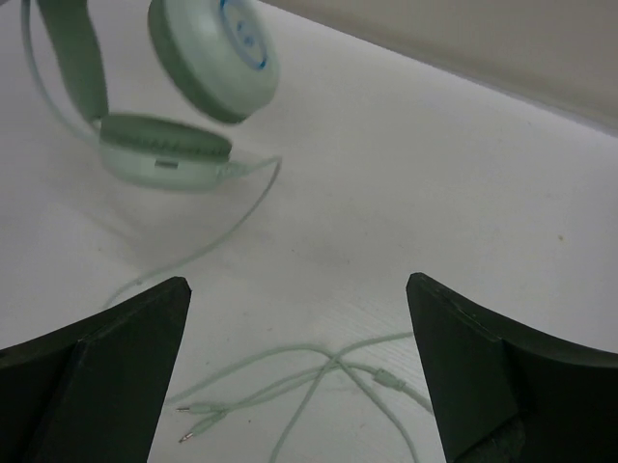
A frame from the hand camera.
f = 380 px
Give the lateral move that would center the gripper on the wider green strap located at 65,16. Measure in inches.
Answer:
Should be 7.4 inches to the left.
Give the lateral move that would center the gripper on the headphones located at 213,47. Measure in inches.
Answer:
Should be 2.2 inches to the left.
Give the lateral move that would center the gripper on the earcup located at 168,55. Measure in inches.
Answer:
Should be 3.4 inches to the left.
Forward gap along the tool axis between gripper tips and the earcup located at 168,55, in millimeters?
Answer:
167 millimeters.
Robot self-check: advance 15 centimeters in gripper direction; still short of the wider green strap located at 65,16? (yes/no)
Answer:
Yes.
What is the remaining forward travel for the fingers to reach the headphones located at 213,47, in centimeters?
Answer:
It's 16.8 centimeters.
